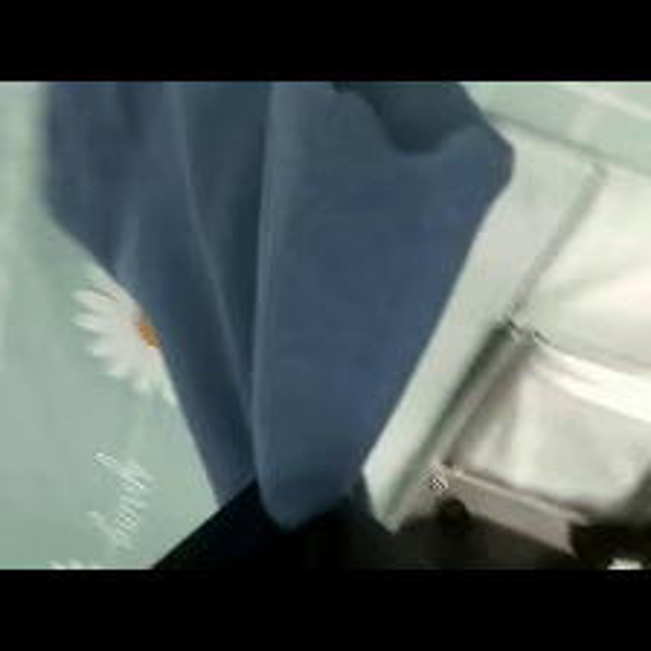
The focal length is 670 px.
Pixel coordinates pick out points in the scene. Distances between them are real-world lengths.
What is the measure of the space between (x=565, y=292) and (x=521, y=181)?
0.070 metres

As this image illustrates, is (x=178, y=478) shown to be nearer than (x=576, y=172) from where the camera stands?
No

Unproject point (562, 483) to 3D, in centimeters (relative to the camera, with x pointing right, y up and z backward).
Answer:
(18.7, -8.2, -44.5)

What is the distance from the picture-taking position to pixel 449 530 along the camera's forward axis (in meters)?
0.474

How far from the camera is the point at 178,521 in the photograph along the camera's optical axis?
1.768 feet

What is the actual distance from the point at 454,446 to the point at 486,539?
7.4 cm

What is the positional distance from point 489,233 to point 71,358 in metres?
0.298

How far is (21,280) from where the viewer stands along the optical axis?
459mm

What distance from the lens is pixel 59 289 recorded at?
455 millimetres

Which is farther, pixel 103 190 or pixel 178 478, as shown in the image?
pixel 178 478

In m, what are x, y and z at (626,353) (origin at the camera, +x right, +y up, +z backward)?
(0.201, 0.005, -0.391)

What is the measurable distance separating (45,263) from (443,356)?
0.269 m

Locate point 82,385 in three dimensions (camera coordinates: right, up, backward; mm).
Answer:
(-147, -17, -491)

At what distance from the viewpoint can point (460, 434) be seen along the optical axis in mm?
444

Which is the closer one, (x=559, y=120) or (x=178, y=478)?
(x=559, y=120)

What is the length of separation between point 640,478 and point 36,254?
0.421m

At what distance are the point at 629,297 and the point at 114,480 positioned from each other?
387mm

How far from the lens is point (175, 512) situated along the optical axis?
53.6 cm

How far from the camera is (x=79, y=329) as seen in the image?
1.534ft

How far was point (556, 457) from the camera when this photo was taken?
1.432ft

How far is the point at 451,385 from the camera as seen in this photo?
427 millimetres
